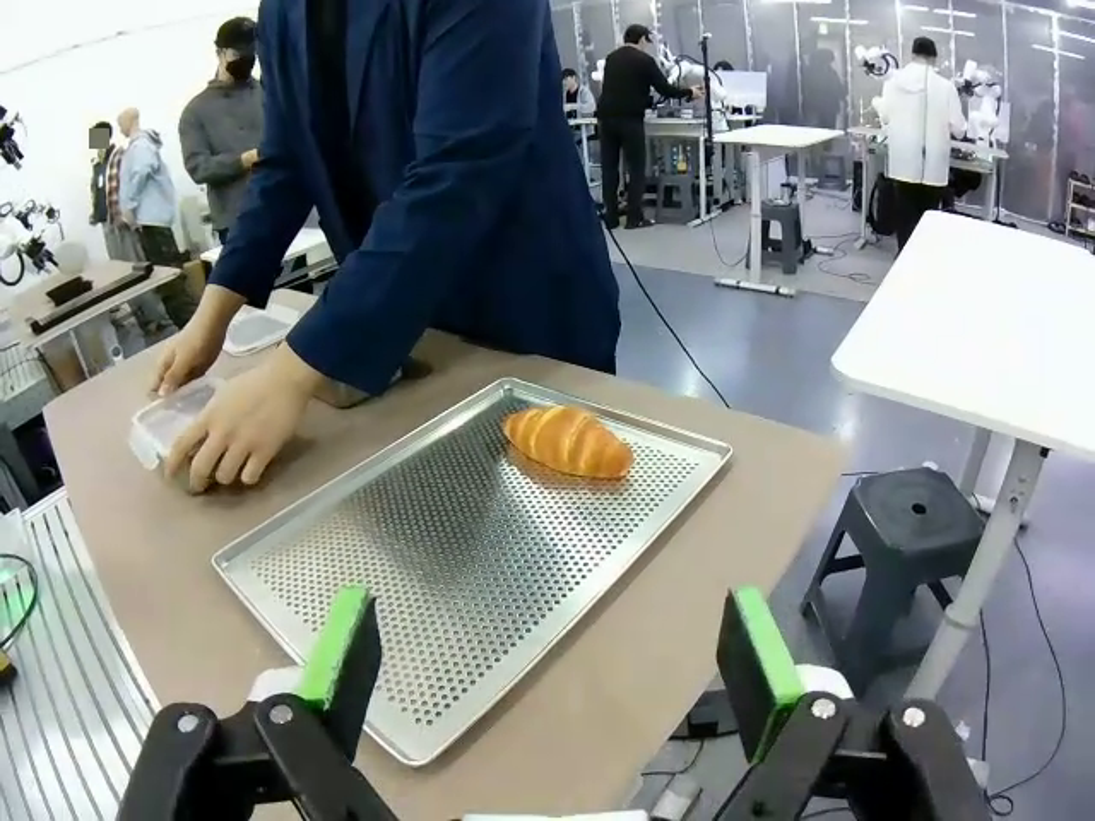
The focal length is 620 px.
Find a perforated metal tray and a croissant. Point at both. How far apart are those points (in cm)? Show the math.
Perforated metal tray: at (485, 551), depth ~ 50.7 cm
Croissant: at (568, 440), depth ~ 57.0 cm
Offset across the image ~ 11.6 cm
Depth offset = 57.0 - 50.7 = 6.3 cm
Total distance = sqrt(offset across the image**2 + depth offset**2) = sqrt(11.6**2 + 6.3**2) = 13.2 cm
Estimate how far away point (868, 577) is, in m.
1.111
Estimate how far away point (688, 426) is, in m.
0.640
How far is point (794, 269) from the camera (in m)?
3.500
